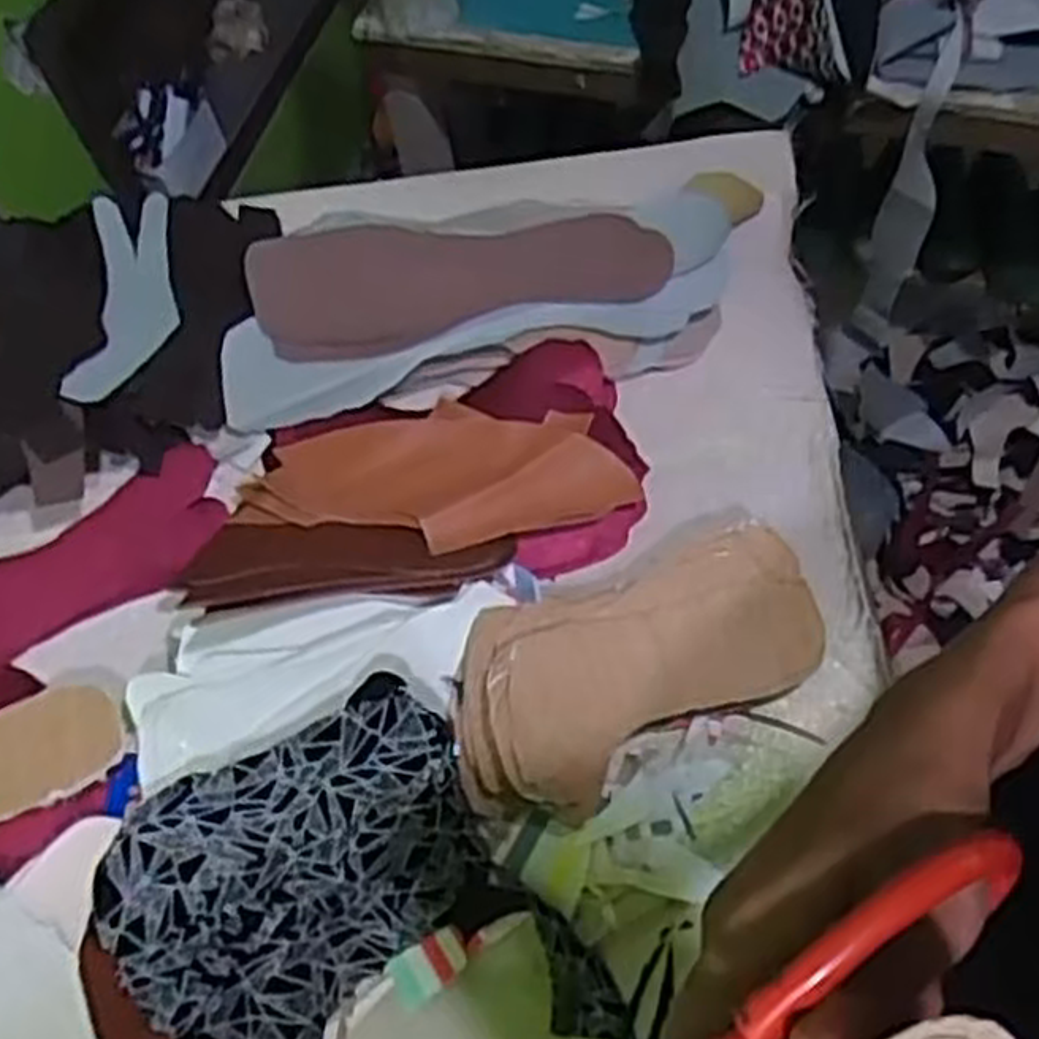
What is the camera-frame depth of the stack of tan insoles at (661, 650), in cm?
59.1
